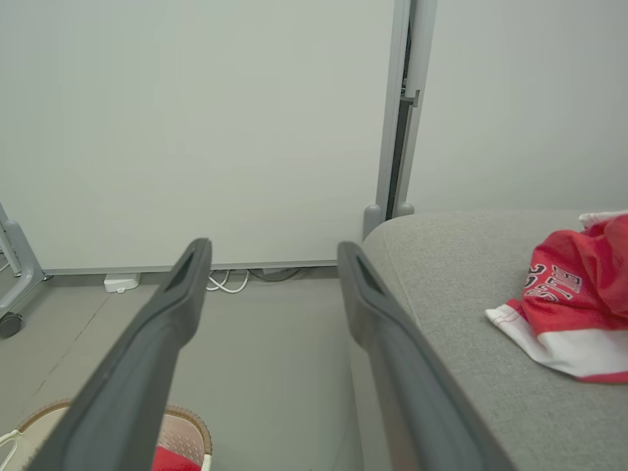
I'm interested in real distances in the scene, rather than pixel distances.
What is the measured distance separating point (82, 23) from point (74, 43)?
0.04m

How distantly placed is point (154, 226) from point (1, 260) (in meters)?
0.74

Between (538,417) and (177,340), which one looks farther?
(538,417)

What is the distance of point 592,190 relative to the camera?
0.82 metres

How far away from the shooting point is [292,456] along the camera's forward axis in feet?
1.73

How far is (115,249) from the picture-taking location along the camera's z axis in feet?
2.67

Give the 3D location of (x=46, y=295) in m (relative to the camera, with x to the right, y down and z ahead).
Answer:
(-0.787, 0.178, 0.843)

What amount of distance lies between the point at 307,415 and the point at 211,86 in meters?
0.68

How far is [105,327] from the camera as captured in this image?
2.465 ft

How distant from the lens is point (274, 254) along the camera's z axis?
858 mm

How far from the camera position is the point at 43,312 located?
788 mm

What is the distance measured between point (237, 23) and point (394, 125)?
0.38m

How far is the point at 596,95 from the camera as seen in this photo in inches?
27.67

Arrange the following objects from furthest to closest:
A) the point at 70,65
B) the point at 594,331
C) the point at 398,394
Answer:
1. the point at 70,65
2. the point at 594,331
3. the point at 398,394

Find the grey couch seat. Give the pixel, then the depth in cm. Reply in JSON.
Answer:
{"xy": [449, 275], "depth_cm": 37.7}

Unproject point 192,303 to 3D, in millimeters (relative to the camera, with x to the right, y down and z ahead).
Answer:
(-32, 18, 81)

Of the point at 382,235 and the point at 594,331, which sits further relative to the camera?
the point at 382,235

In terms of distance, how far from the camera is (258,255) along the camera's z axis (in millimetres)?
856
